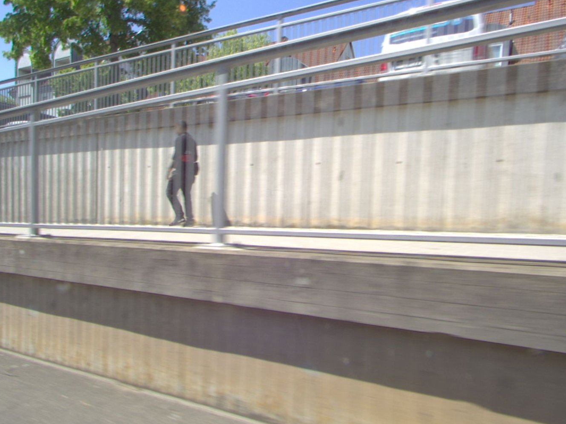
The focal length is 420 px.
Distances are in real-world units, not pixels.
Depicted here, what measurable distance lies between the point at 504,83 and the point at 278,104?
1291 millimetres

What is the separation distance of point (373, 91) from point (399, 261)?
0.94 m

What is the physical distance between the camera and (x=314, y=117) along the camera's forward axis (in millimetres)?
2668

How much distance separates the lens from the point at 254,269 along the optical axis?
265cm

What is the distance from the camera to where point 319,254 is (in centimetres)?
271

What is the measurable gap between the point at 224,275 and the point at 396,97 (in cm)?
148

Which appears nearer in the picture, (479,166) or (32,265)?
(32,265)

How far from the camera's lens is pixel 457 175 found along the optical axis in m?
5.53

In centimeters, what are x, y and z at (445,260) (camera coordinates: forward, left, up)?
(250, -97, -28)

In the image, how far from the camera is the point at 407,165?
19.2 feet

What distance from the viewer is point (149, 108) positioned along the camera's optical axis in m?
3.40

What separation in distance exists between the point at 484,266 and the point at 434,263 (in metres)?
0.24

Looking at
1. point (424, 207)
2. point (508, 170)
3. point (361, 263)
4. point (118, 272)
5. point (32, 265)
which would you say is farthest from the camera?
point (424, 207)

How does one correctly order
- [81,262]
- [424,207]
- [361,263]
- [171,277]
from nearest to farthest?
[361,263], [171,277], [81,262], [424,207]

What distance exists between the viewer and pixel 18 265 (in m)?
4.03

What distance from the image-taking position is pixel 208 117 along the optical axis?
9.92 feet

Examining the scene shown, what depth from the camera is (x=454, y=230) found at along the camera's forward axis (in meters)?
5.53

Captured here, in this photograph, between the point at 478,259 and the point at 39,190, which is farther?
the point at 39,190

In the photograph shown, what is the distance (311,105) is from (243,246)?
3.67ft

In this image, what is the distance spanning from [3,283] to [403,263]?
168 inches

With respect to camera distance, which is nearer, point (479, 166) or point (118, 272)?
point (118, 272)

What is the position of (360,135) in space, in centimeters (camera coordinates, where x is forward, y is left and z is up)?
(618, -113, 107)

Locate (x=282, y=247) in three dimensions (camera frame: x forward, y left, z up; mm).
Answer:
(3262, 3, -272)
